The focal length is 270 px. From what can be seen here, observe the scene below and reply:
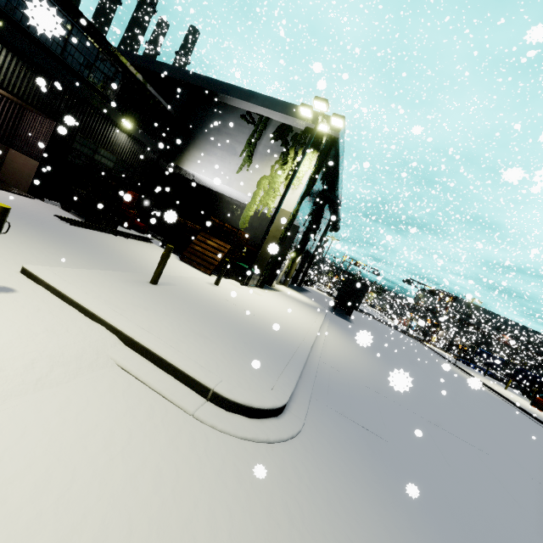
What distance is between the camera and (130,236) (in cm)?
1344

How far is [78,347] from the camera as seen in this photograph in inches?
147

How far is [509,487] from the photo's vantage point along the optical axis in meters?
6.13

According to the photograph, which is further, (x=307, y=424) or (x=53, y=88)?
(x=53, y=88)

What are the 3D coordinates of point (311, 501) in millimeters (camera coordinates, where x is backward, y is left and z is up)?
(-3195, -474, -2701)

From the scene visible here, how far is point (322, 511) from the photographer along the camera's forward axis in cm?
313

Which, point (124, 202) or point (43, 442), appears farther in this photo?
point (124, 202)

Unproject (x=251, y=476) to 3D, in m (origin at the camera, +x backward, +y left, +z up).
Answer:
(-3.13, 0.23, -2.36)

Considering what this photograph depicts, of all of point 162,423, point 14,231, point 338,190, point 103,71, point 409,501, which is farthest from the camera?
point 338,190

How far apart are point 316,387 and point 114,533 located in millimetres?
5104

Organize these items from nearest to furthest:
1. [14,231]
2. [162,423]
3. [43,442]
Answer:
[43,442] < [162,423] < [14,231]

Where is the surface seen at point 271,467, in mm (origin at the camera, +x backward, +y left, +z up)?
(-3396, -5, -2457)

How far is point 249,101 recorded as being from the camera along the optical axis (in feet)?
54.1

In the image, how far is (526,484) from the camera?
680cm

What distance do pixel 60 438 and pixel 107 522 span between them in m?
0.92

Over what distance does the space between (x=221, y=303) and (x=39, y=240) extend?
5.20 m

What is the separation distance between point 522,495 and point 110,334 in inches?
363

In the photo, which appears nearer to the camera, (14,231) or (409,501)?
(409,501)

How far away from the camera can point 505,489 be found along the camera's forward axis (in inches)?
232

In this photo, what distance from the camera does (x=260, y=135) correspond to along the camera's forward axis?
1717 cm

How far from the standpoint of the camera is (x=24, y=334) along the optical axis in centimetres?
347

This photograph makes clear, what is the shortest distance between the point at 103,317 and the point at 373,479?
16.3 feet

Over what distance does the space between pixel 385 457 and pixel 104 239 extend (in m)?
11.5
